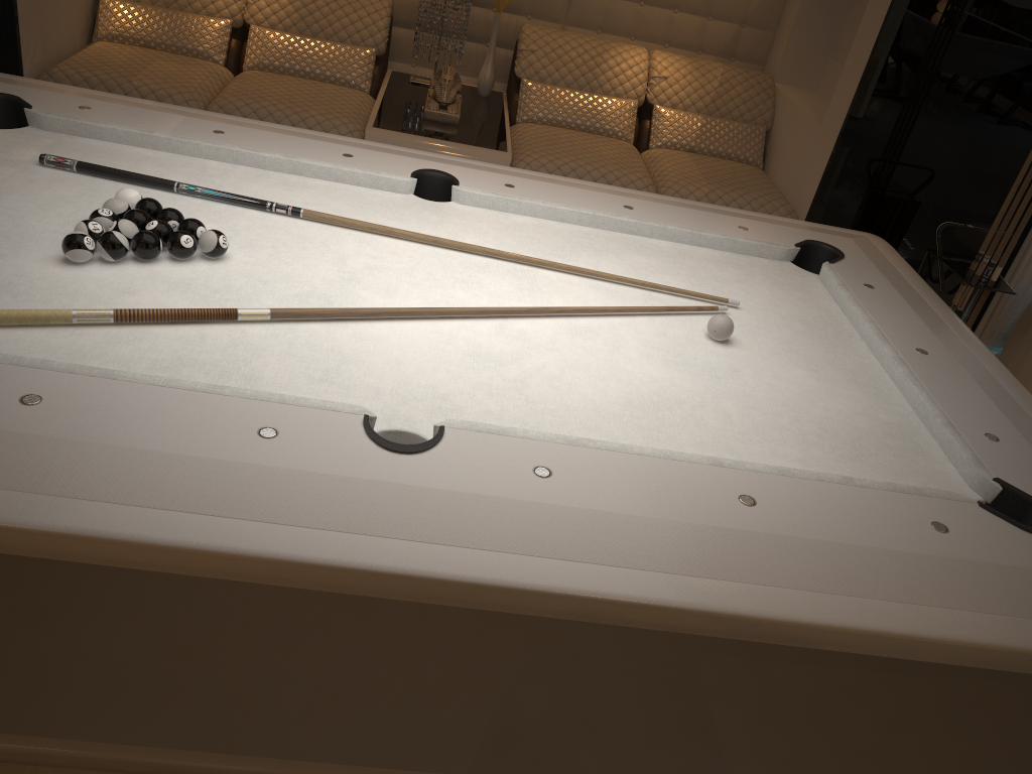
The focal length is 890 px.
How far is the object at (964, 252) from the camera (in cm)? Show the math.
Edges: (940, 290), (1014, 291)
Actual size ≈ 29.5 cm
Apparent size = √((1014 − 940)² + (291 − 290)²) = 74 px
Distance from the camera = focal length × actual size ÷ apparent size = 890 × 29.5 ÷ 74 = 354.8 cm
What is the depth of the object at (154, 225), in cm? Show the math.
Edges: (61, 244), (227, 238)
Actual size ≈ 33.3 cm
Apparent size = √((227 − 61)² + (244 − 238)²) = 166 px
Distance from the camera = focal length × actual size ÷ apparent size = 890 × 33.3 ÷ 166 = 178.5 cm
